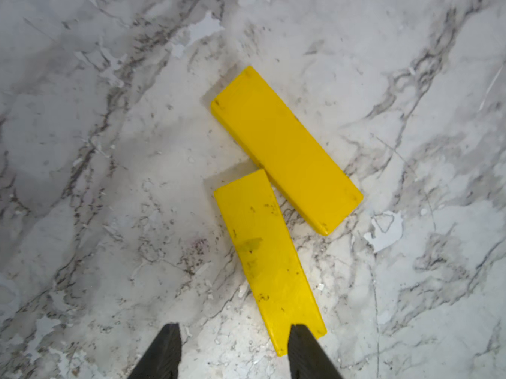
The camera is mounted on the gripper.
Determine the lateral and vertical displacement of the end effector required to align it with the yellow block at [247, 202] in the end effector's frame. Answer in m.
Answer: right: 0.008 m, then up: 0.022 m
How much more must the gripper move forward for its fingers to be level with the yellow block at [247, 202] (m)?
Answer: 0.057 m
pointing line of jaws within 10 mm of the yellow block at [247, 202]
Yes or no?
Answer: no
